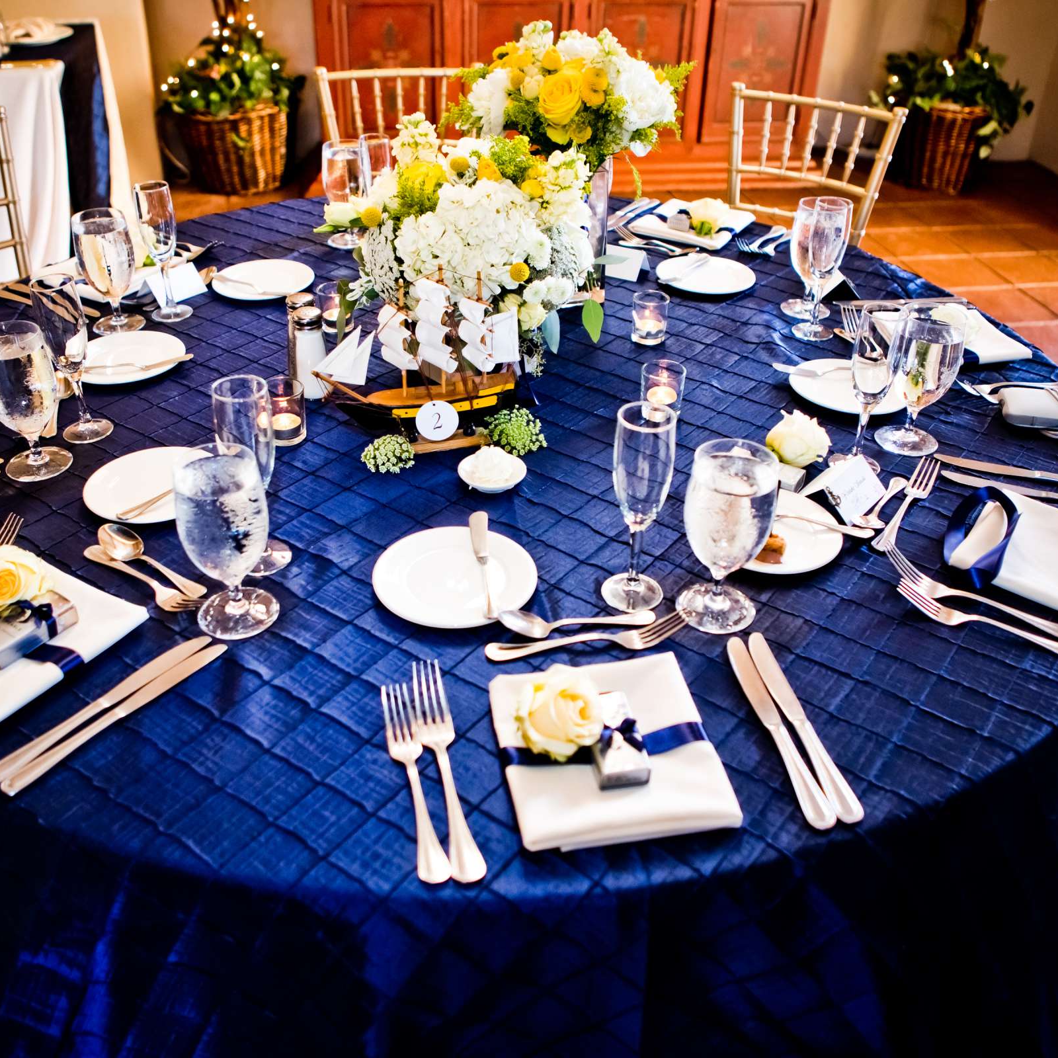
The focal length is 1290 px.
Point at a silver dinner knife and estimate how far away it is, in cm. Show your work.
Pixel: (108, 719)
Endpoints: (4, 790), (226, 645)
Apparent size = √((226 − 4)² + (790 − 645)²) = 265 px
Actual size ≈ 21.5 cm
Depth = focal length × actual size / apparent size = 1290 × 21.5 / 265 = 104.7 cm
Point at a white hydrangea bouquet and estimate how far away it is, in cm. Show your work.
Pixel: (472, 227)
Endpoints: (329, 205), (586, 246)
Apparent size = √((586 − 329)² + (246 − 205)²) = 260 px
Actual size ≈ 27.9 cm
Depth = focal length × actual size / apparent size = 1290 × 27.9 / 260 = 138.4 cm
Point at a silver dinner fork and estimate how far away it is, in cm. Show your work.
Pixel: (438, 741)
Endpoints: (421, 662), (470, 881)
Apparent size = √((470 − 421)² + (881 − 662)²) = 224 px
Actual size ≈ 18.3 cm
Depth = focal length × actual size / apparent size = 1290 × 18.3 / 224 = 105.4 cm
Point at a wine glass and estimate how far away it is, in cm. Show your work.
Pixel: (640, 492)
Endpoints: (629, 613), (650, 402)
Apparent size = √((650 − 629)² + (613 − 402)²) = 212 px
Actual size ≈ 18.7 cm
Depth = focal length × actual size / apparent size = 1290 × 18.7 / 212 = 113.8 cm
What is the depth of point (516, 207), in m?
1.331
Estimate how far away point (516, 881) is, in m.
0.950
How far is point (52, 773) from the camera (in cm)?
102.6
